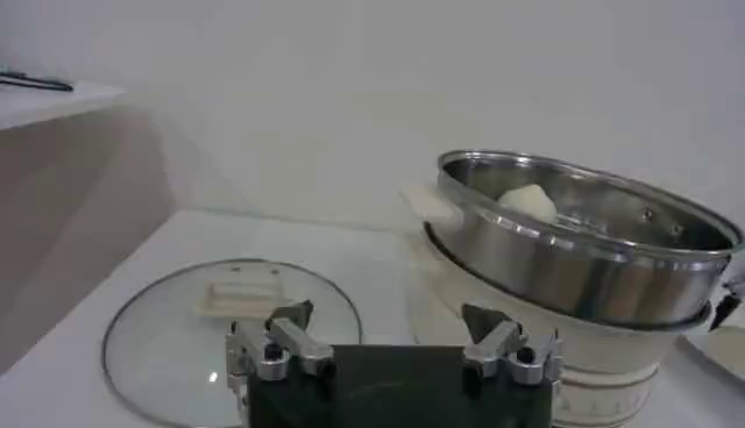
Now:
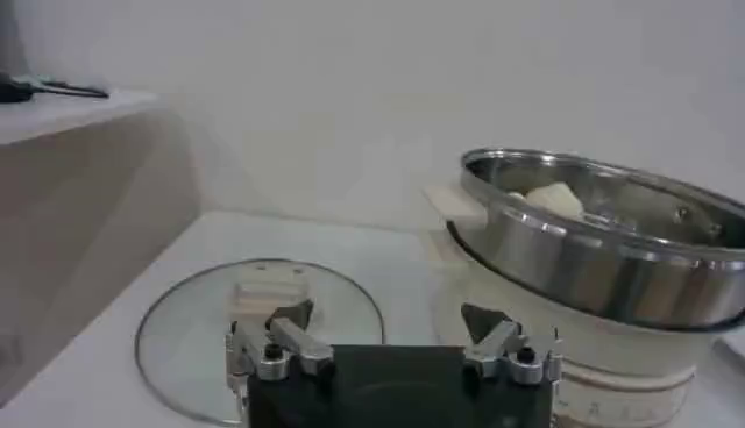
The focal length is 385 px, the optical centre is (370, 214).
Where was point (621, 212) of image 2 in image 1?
[591, 213]
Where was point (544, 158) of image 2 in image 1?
[518, 160]
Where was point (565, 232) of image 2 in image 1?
[538, 233]
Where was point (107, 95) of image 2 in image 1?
[71, 89]
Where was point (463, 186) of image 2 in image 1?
[440, 187]
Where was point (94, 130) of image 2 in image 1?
[59, 125]
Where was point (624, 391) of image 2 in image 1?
[593, 388]
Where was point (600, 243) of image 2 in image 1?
[571, 245]
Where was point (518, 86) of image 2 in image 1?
[494, 89]
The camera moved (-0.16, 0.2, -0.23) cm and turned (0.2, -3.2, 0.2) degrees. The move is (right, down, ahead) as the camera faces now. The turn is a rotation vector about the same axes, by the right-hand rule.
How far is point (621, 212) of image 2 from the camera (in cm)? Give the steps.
Match in image 1: (591, 213)
Lens distortion: small
Corrected for the turn = (591, 213) rotated by (-0.2, 3.2, -0.2) degrees = (621, 213)
Parallax in y = 213 − 212 = 1 px, too small to triangulate
Estimated depth ≈ 49.4 cm
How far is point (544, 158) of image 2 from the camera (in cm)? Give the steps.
Match in image 1: (518, 160)
Lens distortion: small
Corrected for the turn = (518, 160) rotated by (-0.2, 3.2, -0.2) degrees = (543, 160)
Parallax in y = 160 − 158 = 2 px, too small to triangulate
Estimated depth ≈ 51.2 cm
